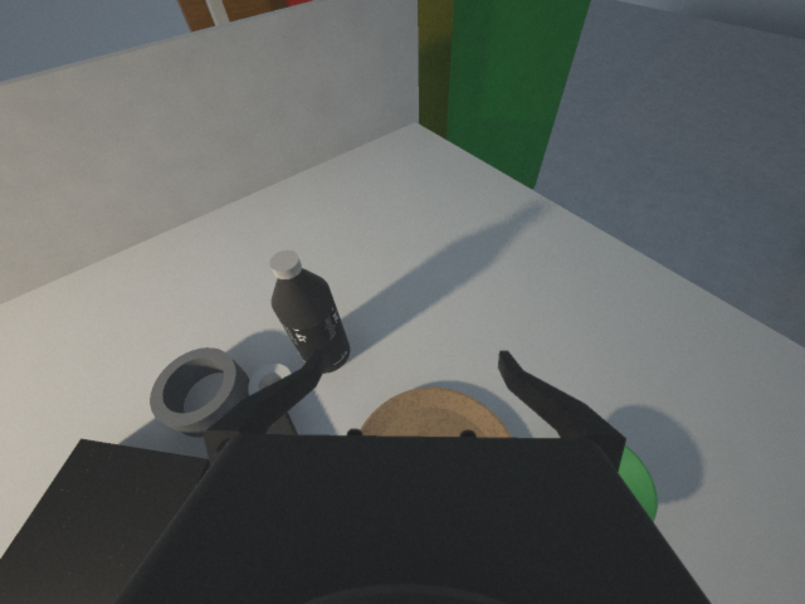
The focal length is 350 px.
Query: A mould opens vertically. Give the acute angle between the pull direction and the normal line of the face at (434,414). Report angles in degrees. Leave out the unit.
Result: 1
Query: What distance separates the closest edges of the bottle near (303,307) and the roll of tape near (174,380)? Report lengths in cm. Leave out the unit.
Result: 8
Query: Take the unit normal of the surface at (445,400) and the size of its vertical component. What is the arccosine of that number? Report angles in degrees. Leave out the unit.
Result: 27
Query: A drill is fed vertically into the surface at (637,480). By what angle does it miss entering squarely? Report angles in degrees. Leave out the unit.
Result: 62
